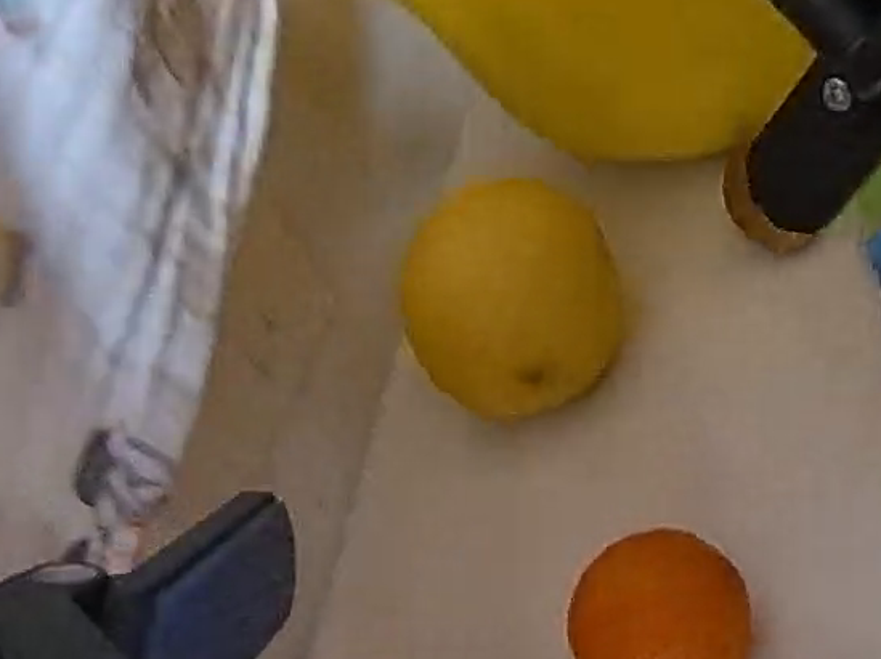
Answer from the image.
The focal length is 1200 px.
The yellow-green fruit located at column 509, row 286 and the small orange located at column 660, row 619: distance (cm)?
9.3 cm
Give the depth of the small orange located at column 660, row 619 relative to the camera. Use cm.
19.7 cm
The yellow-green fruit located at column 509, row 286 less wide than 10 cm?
yep
